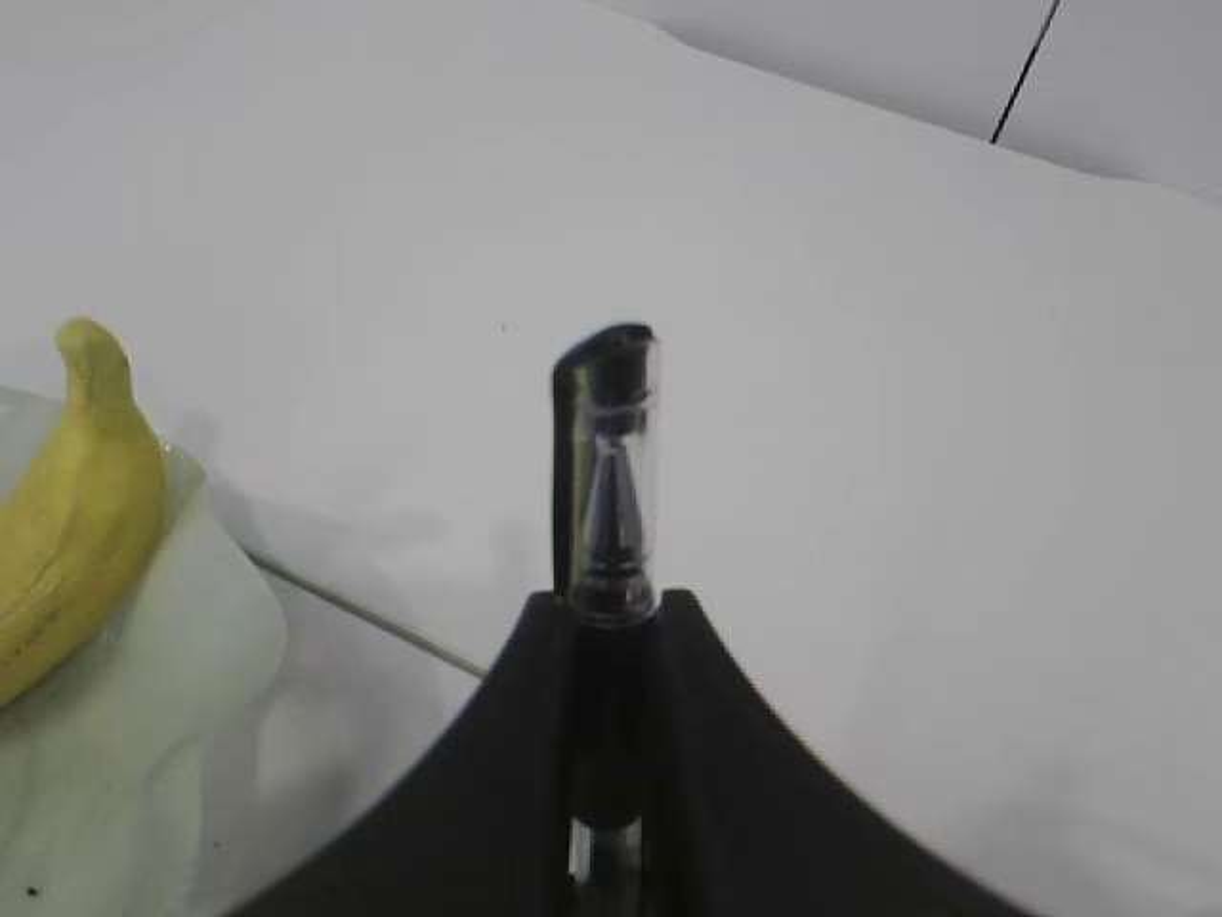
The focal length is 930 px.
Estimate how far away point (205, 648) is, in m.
0.26
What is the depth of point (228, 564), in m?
0.26
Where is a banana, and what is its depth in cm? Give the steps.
Position in the image: (83, 514)
Opposite edges: (26, 688), (129, 370)
Span in the image = √((129 - 26)² + (688 - 370)²) = 334 px
True span ≈ 9.3 cm
Distance = focal length × true span / span in the image = 930 × 9.3 / 334 = 25.9 cm
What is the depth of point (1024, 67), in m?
0.67
